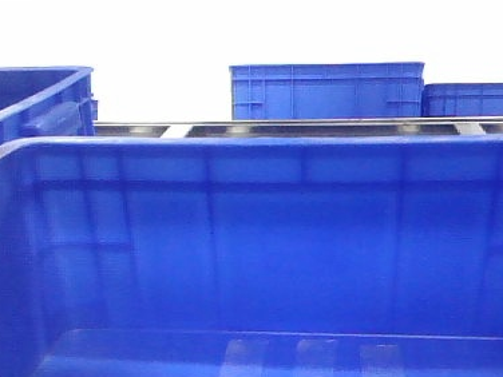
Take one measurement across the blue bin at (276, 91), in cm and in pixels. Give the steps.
True size ≈ 41.8 cm
Edges: (233, 92), (422, 89)
Apparent size = sqrt((422 - 233)^2 + (92 - 89)^2) = 189 px
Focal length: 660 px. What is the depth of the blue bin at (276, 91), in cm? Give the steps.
Depth = focal length * true size / apparent size = 660 * 41.8 / 189 = 146.0 cm
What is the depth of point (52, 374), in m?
0.491
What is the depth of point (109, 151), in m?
0.478
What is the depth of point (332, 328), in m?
0.524
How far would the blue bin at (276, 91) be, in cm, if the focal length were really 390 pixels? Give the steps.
Depth = focal length * true size / apparent size = 390 * 41.8 / 189 = 86.3 cm
